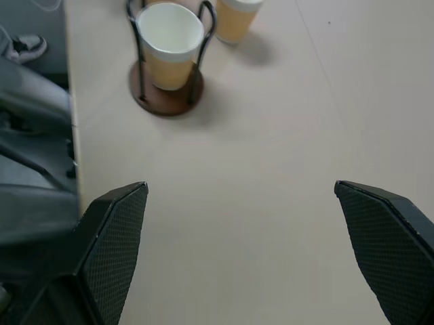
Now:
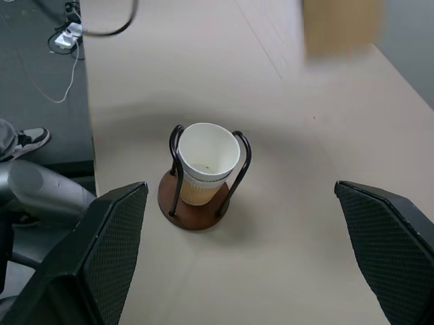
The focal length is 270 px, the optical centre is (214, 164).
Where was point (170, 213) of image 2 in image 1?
[140, 97]
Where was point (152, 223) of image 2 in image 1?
[122, 105]
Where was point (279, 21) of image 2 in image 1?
out of view
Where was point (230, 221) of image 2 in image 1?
[203, 110]
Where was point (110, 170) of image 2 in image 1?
[80, 52]
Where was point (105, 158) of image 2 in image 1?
[75, 39]
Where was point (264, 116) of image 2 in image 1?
hidden
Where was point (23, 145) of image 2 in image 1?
[20, 54]
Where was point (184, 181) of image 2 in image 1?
[149, 57]
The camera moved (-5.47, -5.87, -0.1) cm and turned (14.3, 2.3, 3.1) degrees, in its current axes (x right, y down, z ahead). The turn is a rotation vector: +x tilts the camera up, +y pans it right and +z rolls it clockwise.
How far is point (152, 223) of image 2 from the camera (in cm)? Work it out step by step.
In image 1: (122, 105)
Lens distortion: small
Without the rotation = (122, 105) rotated by (-14.3, -2.3, -3.1) degrees = (110, 178)
Disparity in y = 178 - 223 = -45 px
Pixels from centre = 178 - 164 = 14 px
Depth = (focal length × move down - pixels from centre × move ahead) / disparity = (270 × (-5.87) - 14 × (-0.1)) / (-45) = (-1584.9 - (-1.4)) / (-45) = -1583.5 / (-45) = 35.2 cm
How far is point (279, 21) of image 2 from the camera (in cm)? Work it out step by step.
In image 1: out of view, so can't triangulate
Depth ≈ 69.7 cm
